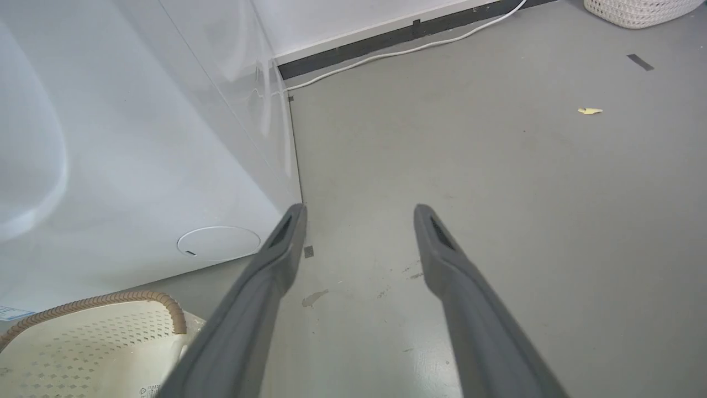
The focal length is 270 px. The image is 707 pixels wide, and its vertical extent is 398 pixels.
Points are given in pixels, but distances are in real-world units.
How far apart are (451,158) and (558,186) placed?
18.5cm

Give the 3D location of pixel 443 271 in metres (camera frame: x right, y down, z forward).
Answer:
(0.029, 0.024, 0.085)

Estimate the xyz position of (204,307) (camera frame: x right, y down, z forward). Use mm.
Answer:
(-247, 187, 449)

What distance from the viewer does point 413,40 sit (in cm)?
75.0

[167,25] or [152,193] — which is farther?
[152,193]

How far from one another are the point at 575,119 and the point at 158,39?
26.39 inches

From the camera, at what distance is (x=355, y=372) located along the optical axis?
0.368 m

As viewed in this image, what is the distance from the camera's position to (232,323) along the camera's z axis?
0.063 meters

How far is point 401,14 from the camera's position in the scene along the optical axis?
0.700 meters

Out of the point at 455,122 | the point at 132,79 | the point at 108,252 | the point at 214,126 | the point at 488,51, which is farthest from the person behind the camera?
the point at 488,51

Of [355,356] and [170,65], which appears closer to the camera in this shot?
[170,65]

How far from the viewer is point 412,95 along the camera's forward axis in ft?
2.100

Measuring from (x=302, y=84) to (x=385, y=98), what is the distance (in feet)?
0.827

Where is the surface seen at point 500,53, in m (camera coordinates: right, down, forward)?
(0.371, -0.355, 0.663)

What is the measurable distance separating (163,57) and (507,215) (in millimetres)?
490

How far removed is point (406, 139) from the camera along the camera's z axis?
22.60 inches

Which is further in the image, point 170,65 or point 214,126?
point 214,126

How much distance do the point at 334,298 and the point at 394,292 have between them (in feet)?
0.310

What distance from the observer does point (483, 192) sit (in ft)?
1.565

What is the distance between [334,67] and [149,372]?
0.784 meters

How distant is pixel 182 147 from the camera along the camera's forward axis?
0.821ft

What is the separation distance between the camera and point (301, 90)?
74.6 cm

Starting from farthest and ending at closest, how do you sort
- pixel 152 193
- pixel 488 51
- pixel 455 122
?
pixel 488 51, pixel 455 122, pixel 152 193
